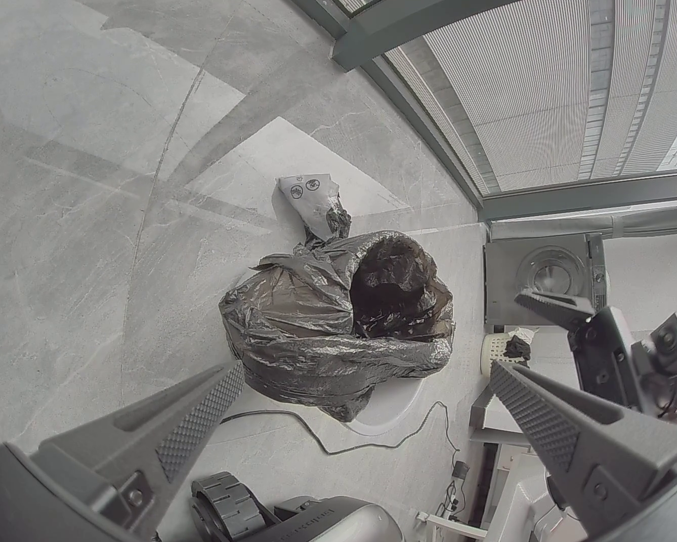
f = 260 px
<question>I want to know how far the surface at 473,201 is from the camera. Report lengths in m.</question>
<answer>1.537 metres</answer>
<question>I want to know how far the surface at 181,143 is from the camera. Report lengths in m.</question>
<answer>0.322 metres</answer>
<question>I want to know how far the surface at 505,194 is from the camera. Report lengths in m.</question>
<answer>1.513 metres</answer>
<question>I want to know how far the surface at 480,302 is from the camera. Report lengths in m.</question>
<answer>1.633 metres</answer>
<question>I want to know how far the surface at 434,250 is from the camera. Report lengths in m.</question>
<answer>1.005 metres</answer>
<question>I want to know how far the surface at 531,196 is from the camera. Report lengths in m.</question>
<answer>1.400 metres</answer>
